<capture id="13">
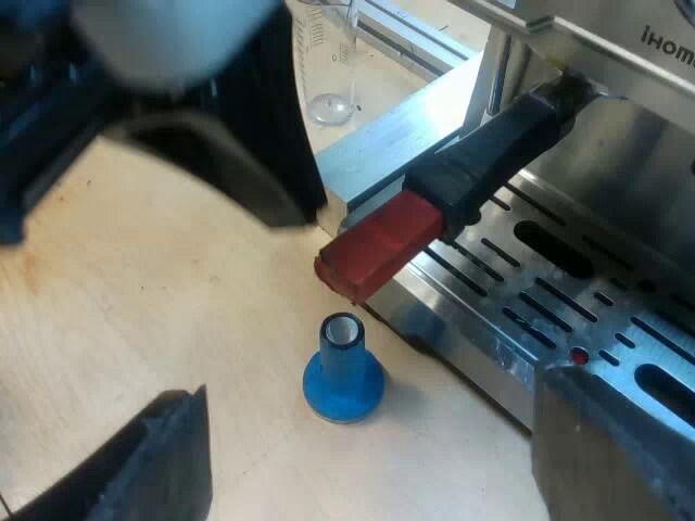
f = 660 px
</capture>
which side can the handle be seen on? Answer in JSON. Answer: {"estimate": "right"}
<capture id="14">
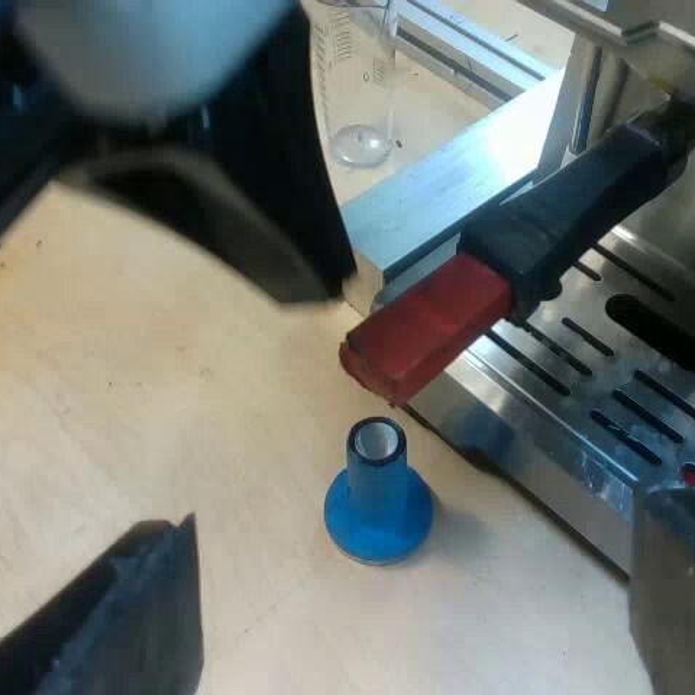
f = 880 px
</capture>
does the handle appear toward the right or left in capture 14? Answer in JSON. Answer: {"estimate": "right"}
